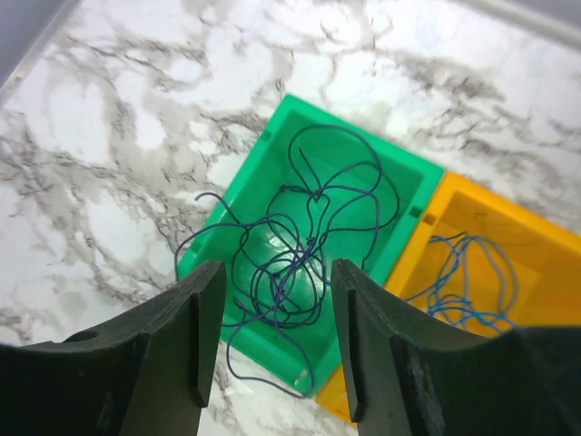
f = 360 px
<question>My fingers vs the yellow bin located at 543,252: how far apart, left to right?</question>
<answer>right: 16.9 centimeters</answer>
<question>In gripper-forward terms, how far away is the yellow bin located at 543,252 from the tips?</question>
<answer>around 5.0 centimeters</answer>
